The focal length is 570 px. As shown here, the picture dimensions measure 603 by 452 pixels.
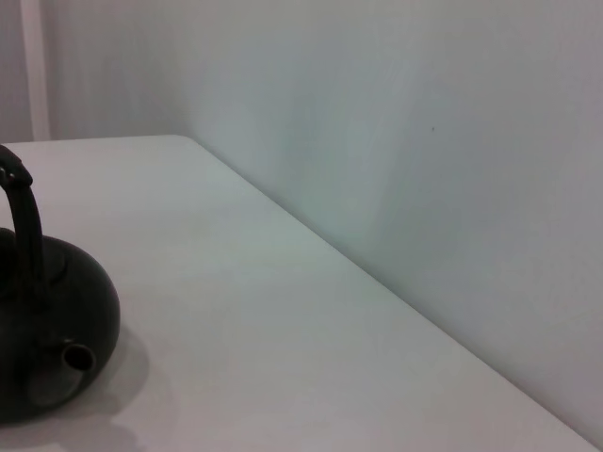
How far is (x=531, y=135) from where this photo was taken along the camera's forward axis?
394 mm

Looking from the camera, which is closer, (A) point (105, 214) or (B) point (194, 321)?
(B) point (194, 321)

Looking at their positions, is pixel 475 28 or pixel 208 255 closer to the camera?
pixel 475 28

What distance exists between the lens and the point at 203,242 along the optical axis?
0.57 m

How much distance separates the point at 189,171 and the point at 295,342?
1.137ft

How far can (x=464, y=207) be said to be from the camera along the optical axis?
1.484 feet

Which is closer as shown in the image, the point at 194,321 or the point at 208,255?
the point at 194,321

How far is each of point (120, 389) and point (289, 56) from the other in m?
0.37

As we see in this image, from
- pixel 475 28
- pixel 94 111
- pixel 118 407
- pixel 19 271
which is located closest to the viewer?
pixel 19 271

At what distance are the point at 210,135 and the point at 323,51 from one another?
0.881 feet

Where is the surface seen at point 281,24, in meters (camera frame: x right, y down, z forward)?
(-0.027, -0.209, 0.589)

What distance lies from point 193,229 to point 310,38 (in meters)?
0.22

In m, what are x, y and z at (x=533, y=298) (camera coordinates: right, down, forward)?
(0.165, 0.052, 0.419)

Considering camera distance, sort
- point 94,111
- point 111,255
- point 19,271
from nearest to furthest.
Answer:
point 19,271
point 111,255
point 94,111

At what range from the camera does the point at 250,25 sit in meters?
0.63

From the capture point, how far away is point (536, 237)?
16.06 inches

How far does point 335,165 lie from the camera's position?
568 millimetres

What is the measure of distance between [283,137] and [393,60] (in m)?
0.18

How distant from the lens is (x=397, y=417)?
1.276ft

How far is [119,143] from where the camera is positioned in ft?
2.54

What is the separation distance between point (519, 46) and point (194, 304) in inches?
12.28

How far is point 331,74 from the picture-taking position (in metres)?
0.55

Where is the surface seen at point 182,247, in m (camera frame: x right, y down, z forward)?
(-0.121, 0.019, 0.551)
